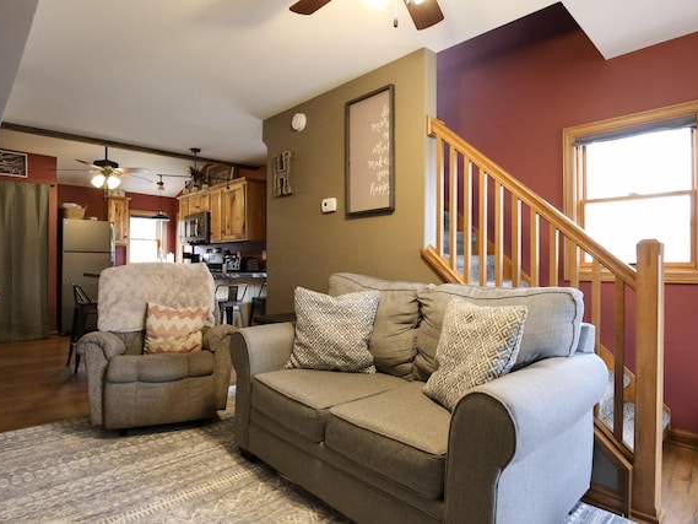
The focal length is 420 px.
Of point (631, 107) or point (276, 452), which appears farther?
point (631, 107)

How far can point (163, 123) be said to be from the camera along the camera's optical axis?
445cm

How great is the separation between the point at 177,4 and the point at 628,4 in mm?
2527

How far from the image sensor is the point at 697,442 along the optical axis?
8.74ft

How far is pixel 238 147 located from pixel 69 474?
14.1 feet

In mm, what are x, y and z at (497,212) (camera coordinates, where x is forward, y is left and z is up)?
(2545, -883, 293)

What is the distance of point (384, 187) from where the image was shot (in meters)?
3.14

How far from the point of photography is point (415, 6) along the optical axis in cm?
199

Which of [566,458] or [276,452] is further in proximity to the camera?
[276,452]

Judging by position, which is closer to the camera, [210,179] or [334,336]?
[334,336]

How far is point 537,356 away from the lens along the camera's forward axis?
1766 mm

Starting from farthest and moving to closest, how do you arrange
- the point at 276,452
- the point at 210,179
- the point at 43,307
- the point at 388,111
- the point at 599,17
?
the point at 210,179
the point at 43,307
the point at 388,111
the point at 599,17
the point at 276,452

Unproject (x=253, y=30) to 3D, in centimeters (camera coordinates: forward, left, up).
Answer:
(268, 61, 148)

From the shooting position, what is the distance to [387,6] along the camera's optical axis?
245 centimetres

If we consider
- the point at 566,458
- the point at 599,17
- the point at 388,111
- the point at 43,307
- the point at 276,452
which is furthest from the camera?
the point at 43,307

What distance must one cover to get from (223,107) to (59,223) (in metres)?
4.11

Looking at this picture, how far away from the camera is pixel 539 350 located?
5.77 ft

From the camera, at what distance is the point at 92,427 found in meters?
2.64

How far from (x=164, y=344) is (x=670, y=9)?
3657mm

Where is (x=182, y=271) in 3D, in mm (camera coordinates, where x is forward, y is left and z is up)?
(3145, 1255, -74)

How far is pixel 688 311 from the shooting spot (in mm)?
2725

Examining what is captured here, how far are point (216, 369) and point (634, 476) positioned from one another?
227 cm

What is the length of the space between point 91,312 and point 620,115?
4801mm
